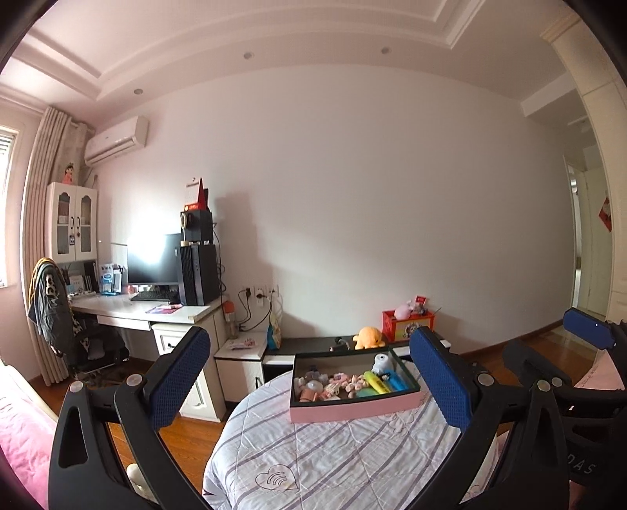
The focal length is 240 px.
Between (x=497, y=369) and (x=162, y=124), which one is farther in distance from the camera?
(x=162, y=124)

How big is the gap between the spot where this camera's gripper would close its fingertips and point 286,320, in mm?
1591

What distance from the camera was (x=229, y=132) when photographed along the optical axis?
63.69 inches

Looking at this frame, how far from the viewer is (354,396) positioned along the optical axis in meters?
0.482

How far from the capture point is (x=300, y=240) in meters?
1.638

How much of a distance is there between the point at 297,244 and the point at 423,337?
1.553 m

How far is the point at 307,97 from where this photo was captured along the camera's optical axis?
5.224 ft

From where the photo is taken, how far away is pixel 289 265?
1.646 meters

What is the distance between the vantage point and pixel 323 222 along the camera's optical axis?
163.1cm

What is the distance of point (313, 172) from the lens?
1619mm

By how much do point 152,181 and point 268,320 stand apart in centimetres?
148.7

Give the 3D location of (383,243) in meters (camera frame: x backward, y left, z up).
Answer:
(-1.629, -0.525, 0.105)

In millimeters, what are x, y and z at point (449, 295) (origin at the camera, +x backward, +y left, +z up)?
(-1634, -1104, -288)

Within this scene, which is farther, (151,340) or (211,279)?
(151,340)

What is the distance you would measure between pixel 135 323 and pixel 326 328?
127.4cm

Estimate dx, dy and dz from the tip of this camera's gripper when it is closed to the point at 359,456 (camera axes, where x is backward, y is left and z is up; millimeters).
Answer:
(-177, -91, -310)

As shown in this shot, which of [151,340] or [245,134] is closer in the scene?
[245,134]

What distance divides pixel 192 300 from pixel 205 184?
869mm

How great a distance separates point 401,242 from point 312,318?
83.4cm

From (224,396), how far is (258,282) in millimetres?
829

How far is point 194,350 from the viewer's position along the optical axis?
92 mm

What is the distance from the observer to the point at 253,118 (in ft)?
5.280

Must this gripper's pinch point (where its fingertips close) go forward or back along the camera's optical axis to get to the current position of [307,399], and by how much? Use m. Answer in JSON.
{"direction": "forward", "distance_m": 0.313}

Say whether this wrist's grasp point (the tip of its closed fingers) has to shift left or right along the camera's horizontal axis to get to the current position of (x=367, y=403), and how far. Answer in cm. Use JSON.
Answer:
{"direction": "right", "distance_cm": 12.3}

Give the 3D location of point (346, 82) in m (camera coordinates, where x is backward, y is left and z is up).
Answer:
(-1.575, -0.317, 1.426)
